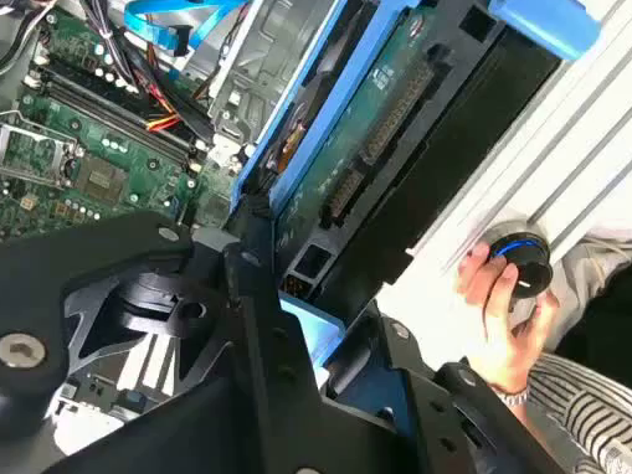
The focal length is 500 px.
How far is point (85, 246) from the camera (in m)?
0.09
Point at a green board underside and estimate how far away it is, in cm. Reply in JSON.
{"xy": [363, 116], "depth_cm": 11.6}
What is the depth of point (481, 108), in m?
0.10
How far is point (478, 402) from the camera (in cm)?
10.9
